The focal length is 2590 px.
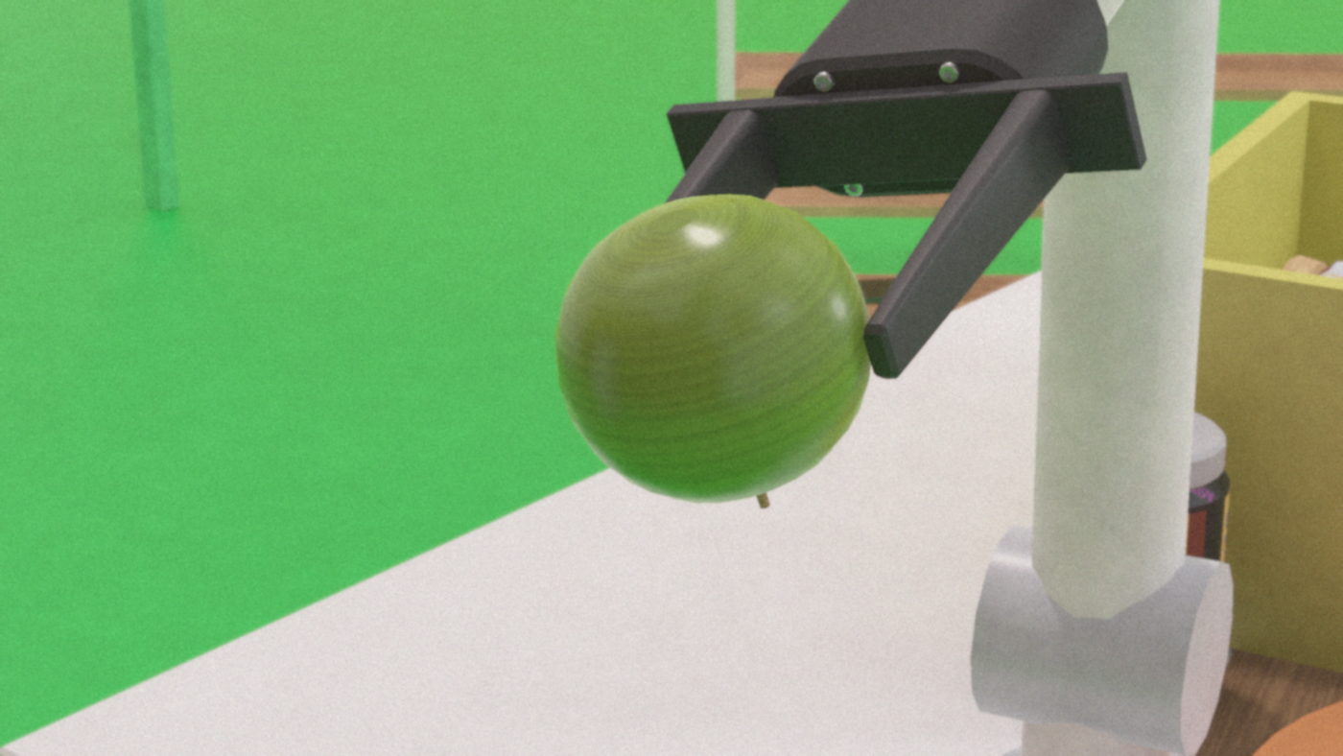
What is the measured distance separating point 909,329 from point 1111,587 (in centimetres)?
35.1

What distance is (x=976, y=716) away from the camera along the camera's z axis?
3.520ft

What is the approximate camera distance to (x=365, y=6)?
17.220ft

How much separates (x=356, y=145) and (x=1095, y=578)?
3.50 metres

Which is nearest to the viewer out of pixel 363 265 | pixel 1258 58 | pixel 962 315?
pixel 962 315

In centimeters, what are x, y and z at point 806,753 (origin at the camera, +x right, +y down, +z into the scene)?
(5.4, 15.1, 104.4)

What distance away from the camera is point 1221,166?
121.3 cm

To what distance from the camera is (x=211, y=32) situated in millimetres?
5043

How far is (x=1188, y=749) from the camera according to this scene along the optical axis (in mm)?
895

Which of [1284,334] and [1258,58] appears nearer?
[1284,334]

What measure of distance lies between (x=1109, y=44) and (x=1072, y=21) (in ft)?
0.55

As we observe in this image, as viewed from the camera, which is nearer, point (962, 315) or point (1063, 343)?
point (1063, 343)

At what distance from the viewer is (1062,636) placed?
0.89 m

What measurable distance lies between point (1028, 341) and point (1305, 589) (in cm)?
41.5

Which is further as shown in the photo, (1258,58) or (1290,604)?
(1258,58)

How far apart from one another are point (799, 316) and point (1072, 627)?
0.39 meters

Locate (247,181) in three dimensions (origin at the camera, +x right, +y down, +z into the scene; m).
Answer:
(-0.669, -0.310, 4.091)

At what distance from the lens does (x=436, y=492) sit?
9.641 feet

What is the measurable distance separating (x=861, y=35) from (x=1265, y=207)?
2.239 ft

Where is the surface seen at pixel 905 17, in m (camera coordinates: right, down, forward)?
(0.059, -0.090, 0.650)

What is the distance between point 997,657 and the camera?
35.37 inches

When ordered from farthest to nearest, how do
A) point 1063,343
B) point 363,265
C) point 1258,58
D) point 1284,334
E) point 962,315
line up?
point 363,265 > point 1258,58 > point 962,315 > point 1284,334 > point 1063,343

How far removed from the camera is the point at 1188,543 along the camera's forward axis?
1.02 m
